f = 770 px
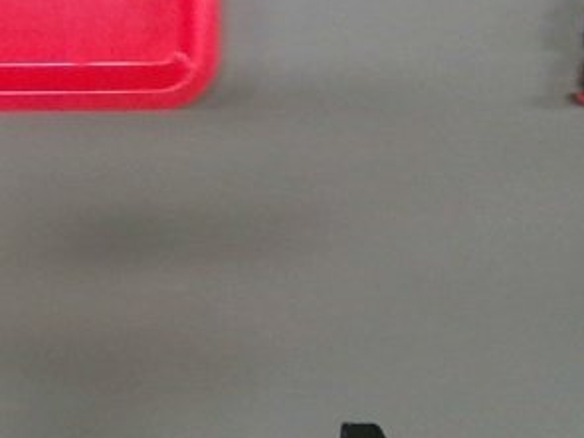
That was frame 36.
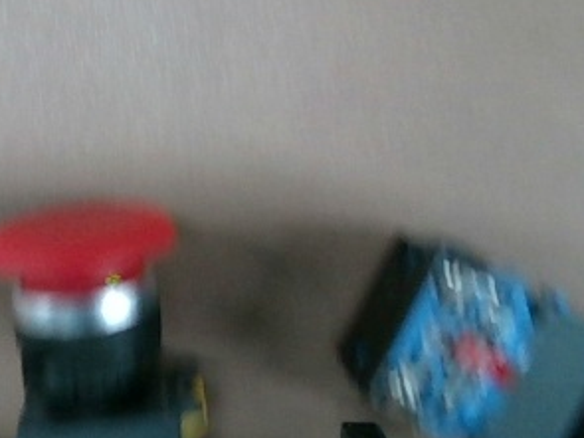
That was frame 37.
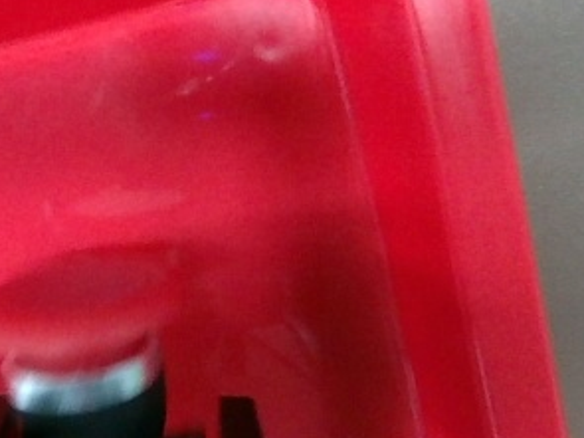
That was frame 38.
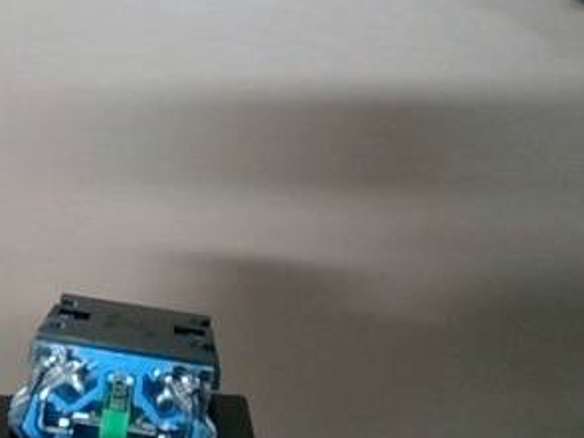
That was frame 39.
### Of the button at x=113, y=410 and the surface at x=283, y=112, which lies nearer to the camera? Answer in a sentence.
Between the surface at x=283, y=112 and the button at x=113, y=410, the nearer to the camera turns out to be the button at x=113, y=410.

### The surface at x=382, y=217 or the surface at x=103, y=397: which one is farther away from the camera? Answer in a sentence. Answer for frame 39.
Seen from the camera, of the surface at x=382, y=217 and the surface at x=103, y=397 the further one is the surface at x=382, y=217.

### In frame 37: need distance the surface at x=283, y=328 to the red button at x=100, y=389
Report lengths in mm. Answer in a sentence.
A string stretched from the surface at x=283, y=328 to the red button at x=100, y=389 would measure 47 mm.

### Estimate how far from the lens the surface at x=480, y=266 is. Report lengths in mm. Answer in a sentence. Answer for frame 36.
The camera sees the surface at x=480, y=266 at a depth of 585 mm.

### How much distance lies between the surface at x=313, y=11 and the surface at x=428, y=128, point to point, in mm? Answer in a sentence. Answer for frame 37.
The Euclidean distance from the surface at x=313, y=11 to the surface at x=428, y=128 measures 37 mm.

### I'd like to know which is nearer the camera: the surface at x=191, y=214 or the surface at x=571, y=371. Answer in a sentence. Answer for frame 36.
From the camera's viewpoint, the closer of the surface at x=191, y=214 and the surface at x=571, y=371 is the surface at x=191, y=214.

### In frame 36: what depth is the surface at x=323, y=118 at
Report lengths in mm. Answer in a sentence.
The surface at x=323, y=118 lies at roughly 528 mm from the camera.

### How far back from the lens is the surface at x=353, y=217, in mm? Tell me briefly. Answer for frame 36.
The surface at x=353, y=217 sits 557 mm from the camera.

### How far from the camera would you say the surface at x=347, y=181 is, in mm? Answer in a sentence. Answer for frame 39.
The range from the camera to the surface at x=347, y=181 is 243 mm.

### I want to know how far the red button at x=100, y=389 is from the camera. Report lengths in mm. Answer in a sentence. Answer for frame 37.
The distance from the camera to the red button at x=100, y=389 comes out to 152 mm.

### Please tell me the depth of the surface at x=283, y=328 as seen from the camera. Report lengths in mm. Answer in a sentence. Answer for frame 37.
Relative to the camera, the surface at x=283, y=328 sits at a depth of 181 mm.

